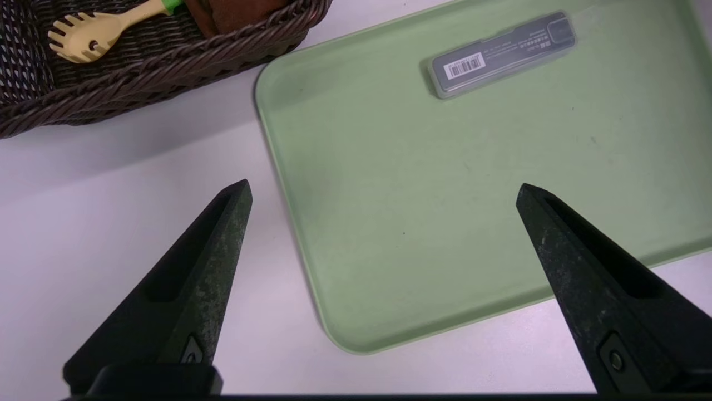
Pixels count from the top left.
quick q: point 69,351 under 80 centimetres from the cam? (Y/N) Y.
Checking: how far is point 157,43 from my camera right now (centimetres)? 33 centimetres.
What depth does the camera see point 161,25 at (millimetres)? 325 millimetres.
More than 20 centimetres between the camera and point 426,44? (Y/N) Y.
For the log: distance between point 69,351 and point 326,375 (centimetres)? 23 centimetres.
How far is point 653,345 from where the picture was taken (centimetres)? 7 centimetres.
